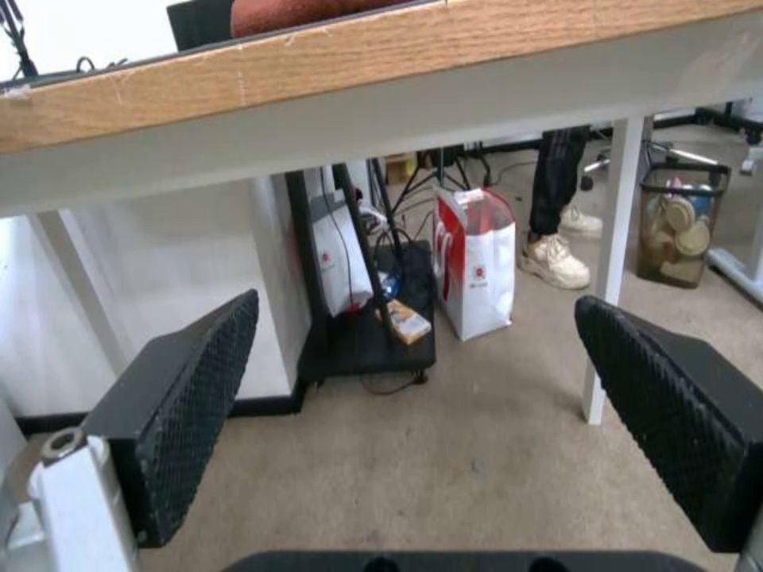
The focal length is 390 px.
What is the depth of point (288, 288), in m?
1.138
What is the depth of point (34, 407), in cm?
126.1
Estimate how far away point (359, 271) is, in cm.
123.0
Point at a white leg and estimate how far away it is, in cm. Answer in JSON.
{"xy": [626, 141], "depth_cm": 73.5}
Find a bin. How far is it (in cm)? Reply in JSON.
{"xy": [682, 195], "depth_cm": 127.2}
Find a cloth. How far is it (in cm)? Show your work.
Pixel: (563, 145)
Edges: (535, 174), (576, 183)
Size in the image = √((576 − 535)² + (183 − 174)²) = 42 px
True size ≈ 15.7 cm
Depth = focal length × true size ÷ size in the image = 390 × 15.7 ÷ 42 = 145.8 cm
